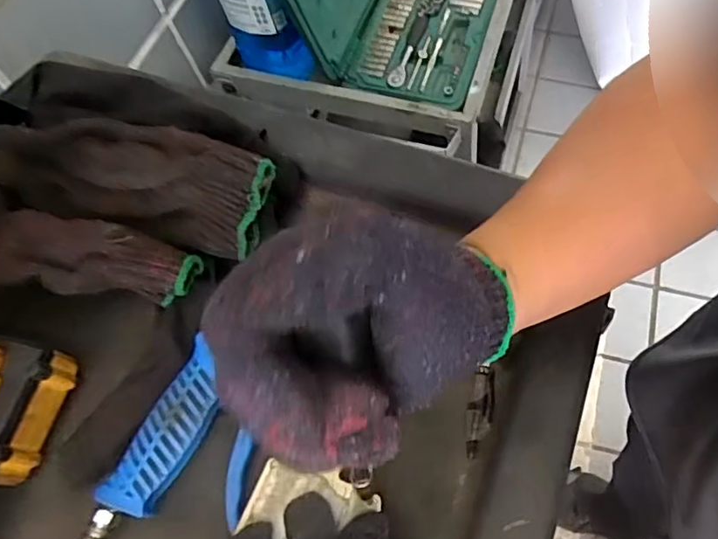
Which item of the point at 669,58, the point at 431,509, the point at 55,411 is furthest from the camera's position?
the point at 669,58

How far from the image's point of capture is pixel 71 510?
0.391 m

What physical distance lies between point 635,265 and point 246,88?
64.1cm

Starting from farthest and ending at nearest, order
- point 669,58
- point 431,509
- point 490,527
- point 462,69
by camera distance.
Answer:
point 669,58 → point 462,69 → point 431,509 → point 490,527

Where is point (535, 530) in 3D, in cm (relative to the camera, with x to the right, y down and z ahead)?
(9.8, 14.0, 30.9)

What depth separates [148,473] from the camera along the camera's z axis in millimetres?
366

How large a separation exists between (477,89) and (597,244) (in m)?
0.538

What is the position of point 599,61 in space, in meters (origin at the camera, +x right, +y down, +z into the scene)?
(0.708, -0.610, 1.554)

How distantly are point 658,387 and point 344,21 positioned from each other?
2.037ft

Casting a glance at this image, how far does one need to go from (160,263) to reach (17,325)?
101mm

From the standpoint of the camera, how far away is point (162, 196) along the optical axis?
413mm

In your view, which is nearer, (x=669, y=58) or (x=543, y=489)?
(x=543, y=489)

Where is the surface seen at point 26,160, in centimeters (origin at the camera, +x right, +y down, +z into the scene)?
(-21.3, -7.5, 43.0)

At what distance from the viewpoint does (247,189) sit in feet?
1.262

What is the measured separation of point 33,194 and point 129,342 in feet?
0.397

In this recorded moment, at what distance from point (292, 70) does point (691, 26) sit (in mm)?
1415

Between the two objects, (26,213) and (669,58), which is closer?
(26,213)

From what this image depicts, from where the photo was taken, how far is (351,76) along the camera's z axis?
787 mm

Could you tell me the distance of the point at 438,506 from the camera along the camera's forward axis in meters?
0.351

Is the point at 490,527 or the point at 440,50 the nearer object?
the point at 490,527

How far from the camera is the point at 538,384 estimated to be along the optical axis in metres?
0.349

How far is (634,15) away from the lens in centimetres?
148.1

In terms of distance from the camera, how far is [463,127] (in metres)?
0.737
